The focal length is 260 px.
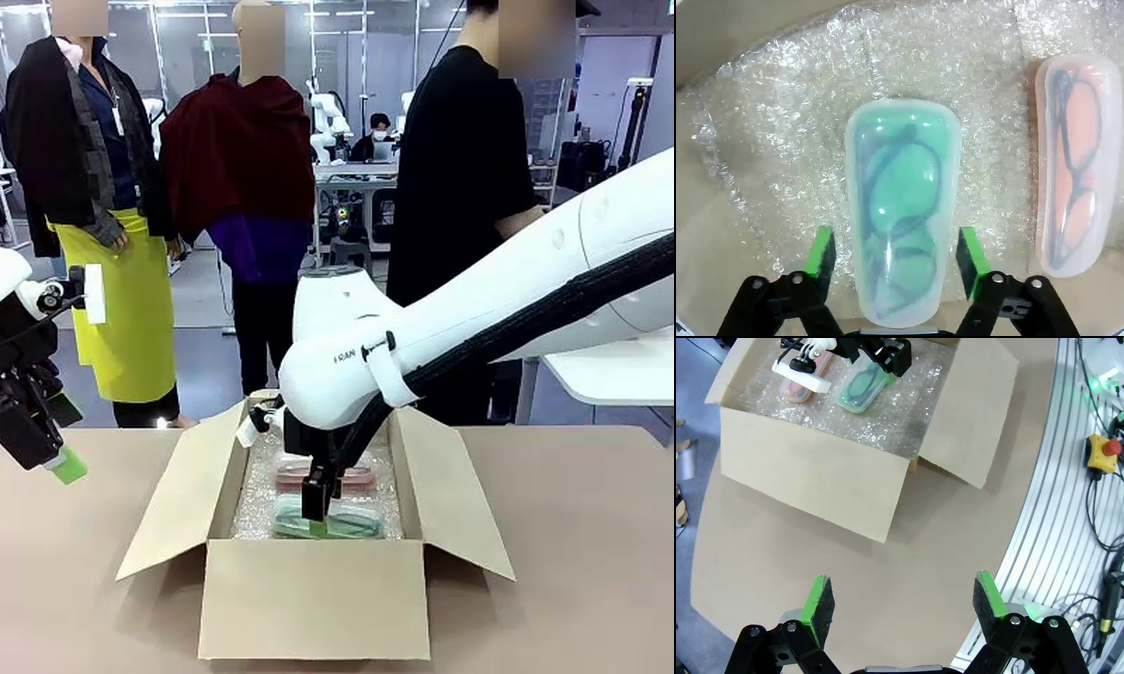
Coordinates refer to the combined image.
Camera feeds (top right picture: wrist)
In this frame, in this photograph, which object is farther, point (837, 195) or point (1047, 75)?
point (837, 195)

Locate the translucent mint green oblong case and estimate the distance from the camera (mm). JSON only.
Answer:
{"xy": [901, 213], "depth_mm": 149}

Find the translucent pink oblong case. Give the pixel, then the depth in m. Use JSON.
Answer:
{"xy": [1077, 162], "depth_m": 0.139}

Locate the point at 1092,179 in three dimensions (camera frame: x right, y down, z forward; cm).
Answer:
(13.1, 0.7, 14.3)

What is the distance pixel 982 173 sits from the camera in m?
0.167

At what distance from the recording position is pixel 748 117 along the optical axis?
0.152m

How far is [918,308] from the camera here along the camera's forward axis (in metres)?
0.178

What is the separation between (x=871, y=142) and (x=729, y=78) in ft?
0.347

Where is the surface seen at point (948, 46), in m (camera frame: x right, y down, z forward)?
(0.028, -0.070, 0.138)

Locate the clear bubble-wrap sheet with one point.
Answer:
(777, 140)

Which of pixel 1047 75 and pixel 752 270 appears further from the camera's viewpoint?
pixel 752 270

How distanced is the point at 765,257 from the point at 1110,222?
31.1cm

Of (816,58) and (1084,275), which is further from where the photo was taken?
(1084,275)

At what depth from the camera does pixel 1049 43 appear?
135 millimetres

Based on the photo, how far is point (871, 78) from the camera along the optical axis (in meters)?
0.145

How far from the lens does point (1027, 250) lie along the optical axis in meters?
0.194

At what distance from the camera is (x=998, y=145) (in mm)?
160

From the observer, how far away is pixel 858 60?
14.1 cm

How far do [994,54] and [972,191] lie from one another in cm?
9.1

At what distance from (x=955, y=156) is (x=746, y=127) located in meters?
0.139
